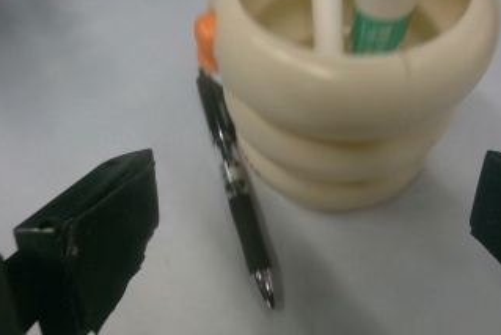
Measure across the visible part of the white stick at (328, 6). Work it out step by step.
Real size ≈ 1.1 cm
Edges: (313, 6), (341, 6)
Size in the image = 341 − 313 = 28 px
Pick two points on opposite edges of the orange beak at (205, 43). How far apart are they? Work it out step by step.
Real size ≈ 1.9 cm
Edges: (205, 13), (205, 68)
Size in the image = 68 − 13 = 55 px
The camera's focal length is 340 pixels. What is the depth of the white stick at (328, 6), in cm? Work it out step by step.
Depth = focal length × real size ÷ size in the image = 340 × 1.1 ÷ 28 = 13.4 cm
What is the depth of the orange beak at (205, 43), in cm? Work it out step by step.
Depth = focal length × real size ÷ size in the image = 340 × 1.9 ÷ 55 = 11.7 cm
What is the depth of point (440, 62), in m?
0.10
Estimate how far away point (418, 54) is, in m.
0.09
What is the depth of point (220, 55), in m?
0.11
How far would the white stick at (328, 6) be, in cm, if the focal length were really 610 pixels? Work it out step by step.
Depth = focal length × real size ÷ size in the image = 610 × 1.1 ÷ 28 = 24.0 cm
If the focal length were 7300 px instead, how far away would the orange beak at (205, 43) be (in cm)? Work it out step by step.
Depth = focal length × real size ÷ size in the image = 7300 × 1.9 ÷ 55 = 252.2 cm
